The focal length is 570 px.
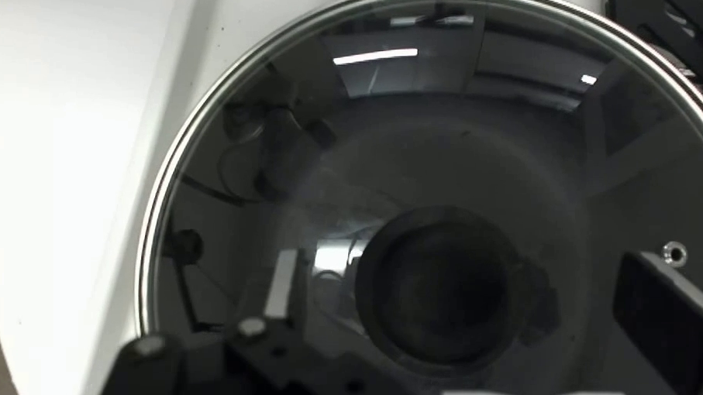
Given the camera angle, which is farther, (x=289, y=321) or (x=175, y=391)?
(x=289, y=321)

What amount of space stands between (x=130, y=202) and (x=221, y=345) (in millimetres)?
249

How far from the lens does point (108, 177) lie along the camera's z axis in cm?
36.5

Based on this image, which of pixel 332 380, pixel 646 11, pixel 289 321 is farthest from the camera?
pixel 646 11

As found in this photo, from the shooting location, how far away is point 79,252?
0.363 m

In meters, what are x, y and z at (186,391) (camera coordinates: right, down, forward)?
(-0.030, 0.035, 0.102)

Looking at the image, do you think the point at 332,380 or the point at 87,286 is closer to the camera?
the point at 332,380

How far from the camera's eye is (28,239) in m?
0.368

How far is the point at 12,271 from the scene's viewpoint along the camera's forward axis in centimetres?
36.8

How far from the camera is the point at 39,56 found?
1.242 ft

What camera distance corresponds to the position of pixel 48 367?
359mm

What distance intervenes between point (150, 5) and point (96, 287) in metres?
0.183

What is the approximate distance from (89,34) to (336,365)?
354mm

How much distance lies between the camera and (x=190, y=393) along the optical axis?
0.342 ft

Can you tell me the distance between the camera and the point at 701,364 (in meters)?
0.124

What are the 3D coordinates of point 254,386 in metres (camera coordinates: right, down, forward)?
(-0.019, 0.036, 0.108)

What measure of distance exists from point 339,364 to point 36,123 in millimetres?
355
